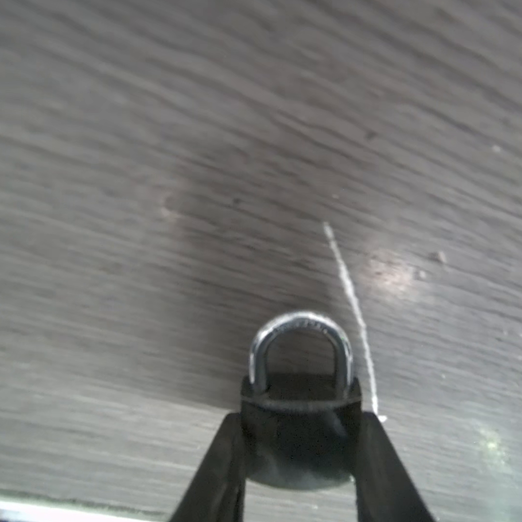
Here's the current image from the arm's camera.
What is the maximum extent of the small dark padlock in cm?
4.6
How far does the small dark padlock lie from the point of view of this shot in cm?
8.2
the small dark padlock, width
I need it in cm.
3.2
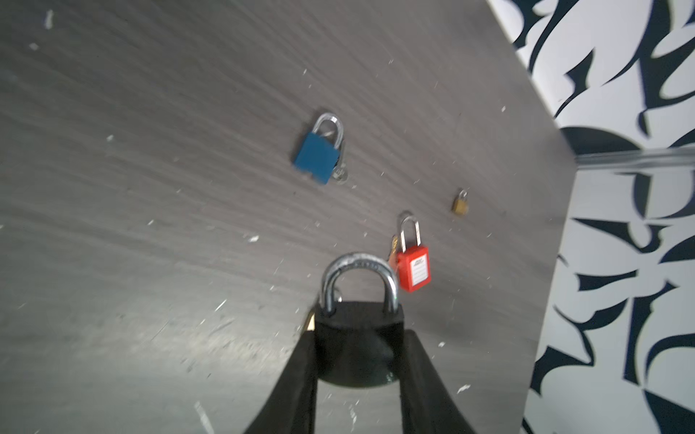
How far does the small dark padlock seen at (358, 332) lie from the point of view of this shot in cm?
8.2
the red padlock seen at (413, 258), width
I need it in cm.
4.0
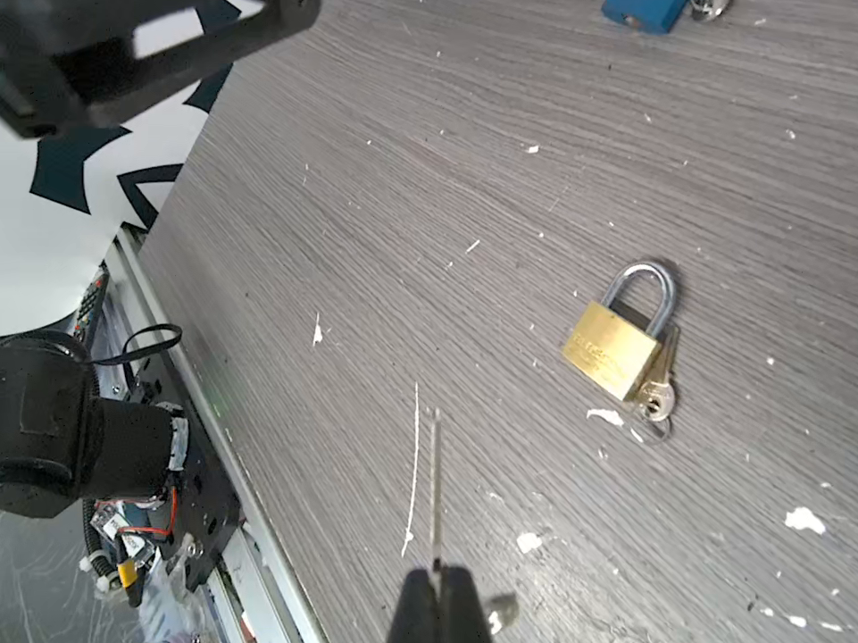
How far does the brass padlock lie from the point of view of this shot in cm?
24.6
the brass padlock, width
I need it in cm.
3.1
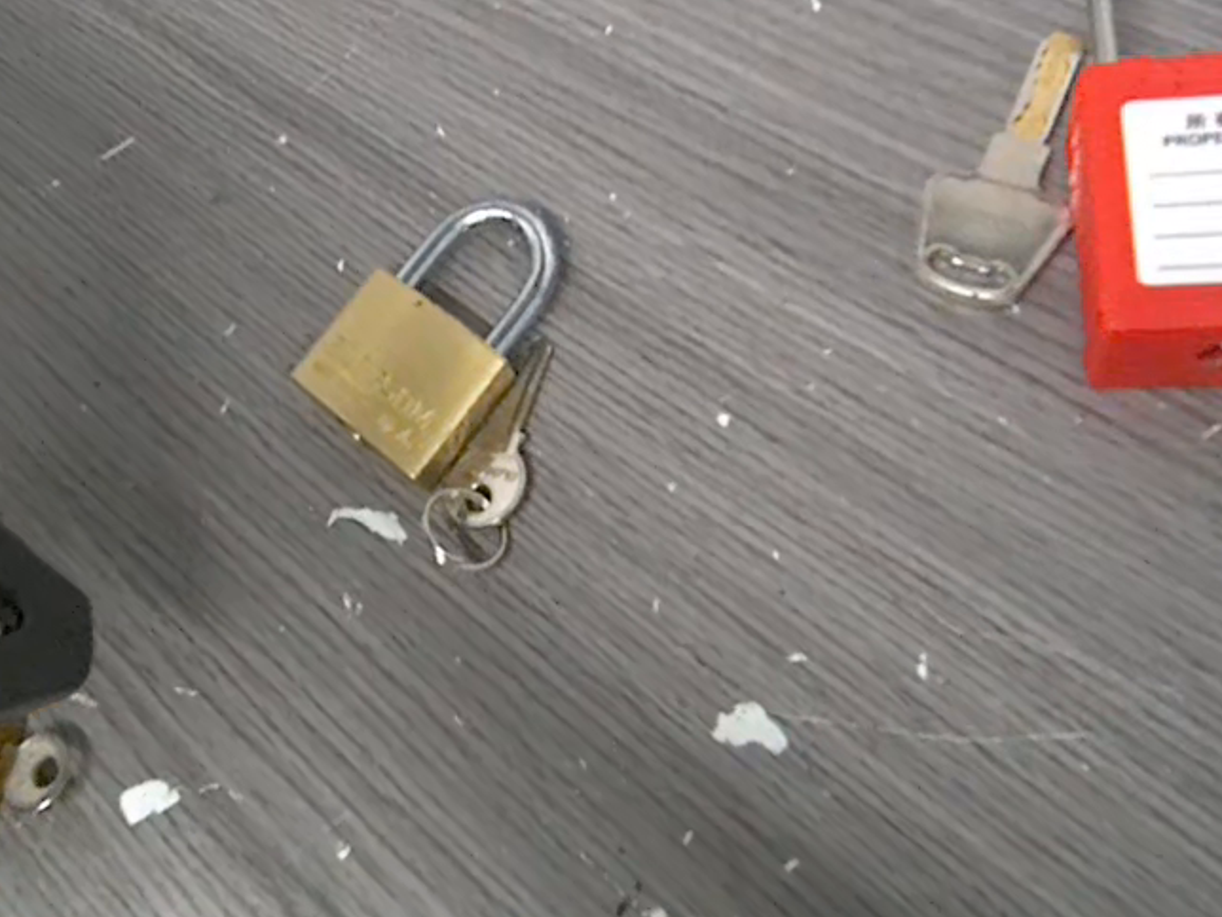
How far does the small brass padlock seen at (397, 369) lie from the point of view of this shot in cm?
23.4
